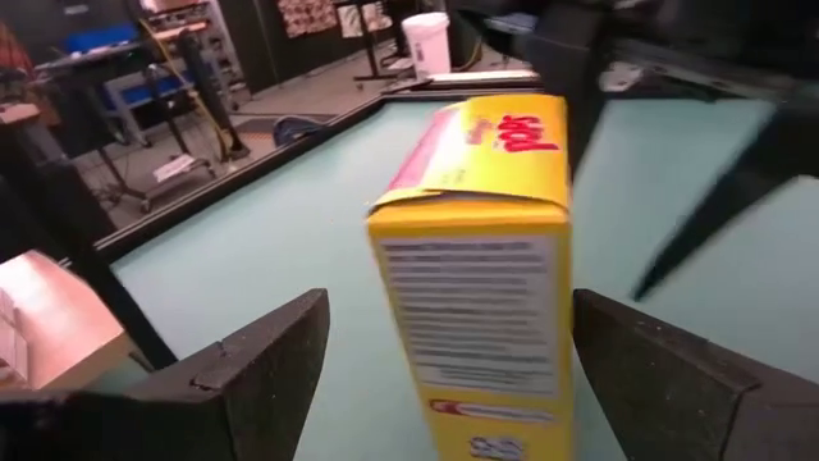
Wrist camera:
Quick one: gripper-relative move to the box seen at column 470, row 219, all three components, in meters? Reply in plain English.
To get to the box seen at column 470, row 219: 0.001 meters right, 0.031 meters up and 0.022 meters back.
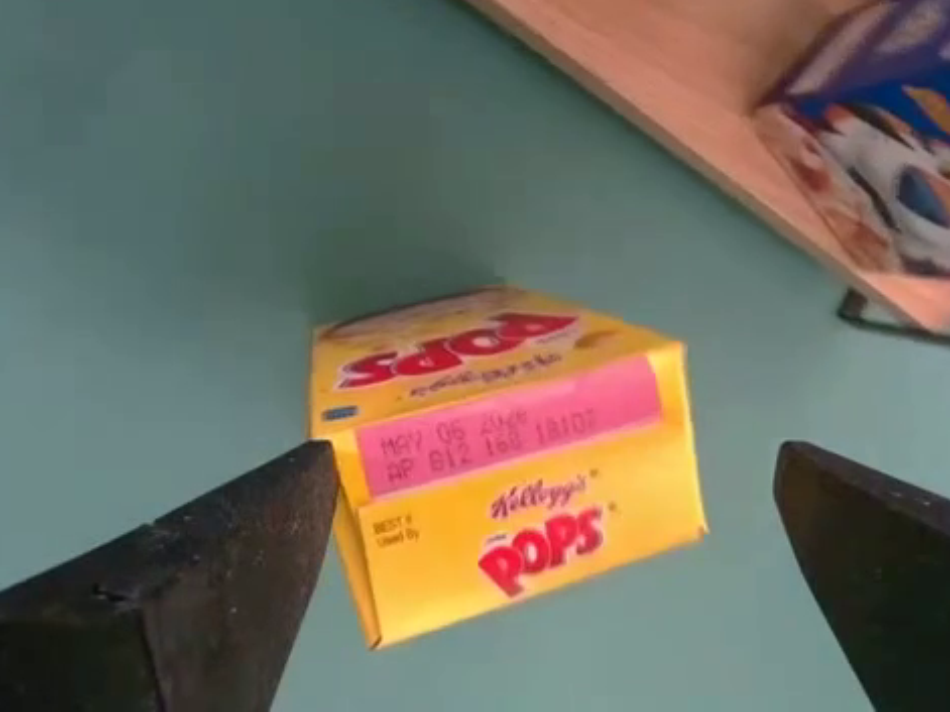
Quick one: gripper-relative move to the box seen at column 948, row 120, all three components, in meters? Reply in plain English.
To get to the box seen at column 948, row 120: 0.088 meters right, 0.055 meters up and 0.055 meters forward.
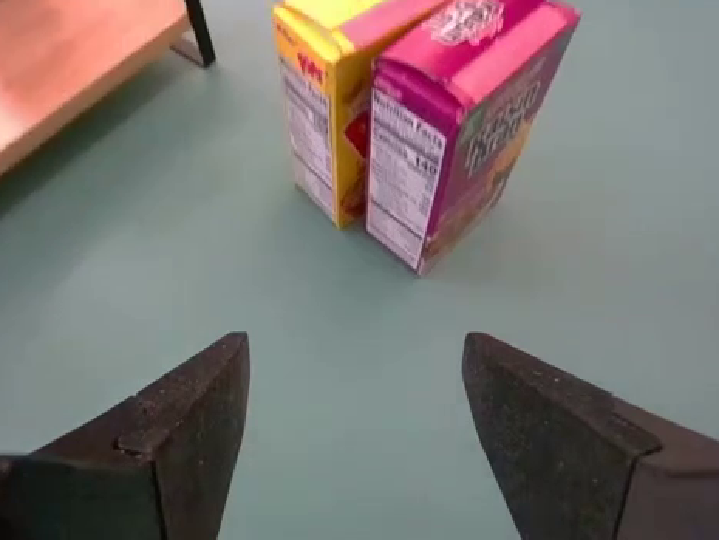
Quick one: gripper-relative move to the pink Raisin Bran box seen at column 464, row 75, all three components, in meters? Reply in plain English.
To get to the pink Raisin Bran box seen at column 464, row 75: 0.042 meters right, 0.059 meters up and 0.086 meters forward.
